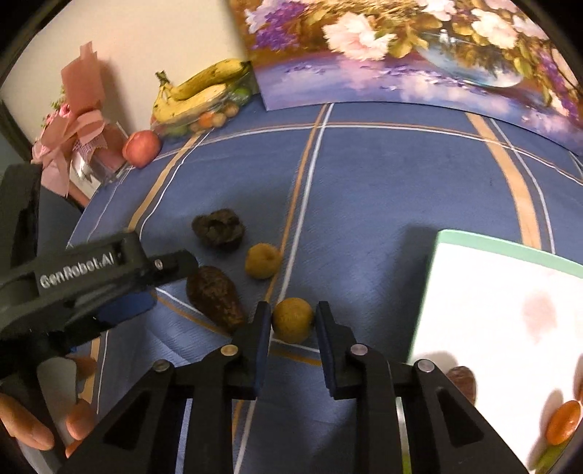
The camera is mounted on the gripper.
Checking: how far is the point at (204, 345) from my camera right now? approximately 0.148 metres
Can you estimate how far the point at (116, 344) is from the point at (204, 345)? approximately 0.130 metres
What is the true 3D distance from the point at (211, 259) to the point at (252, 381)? approximately 0.135 metres
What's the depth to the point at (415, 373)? approximately 0.061 metres
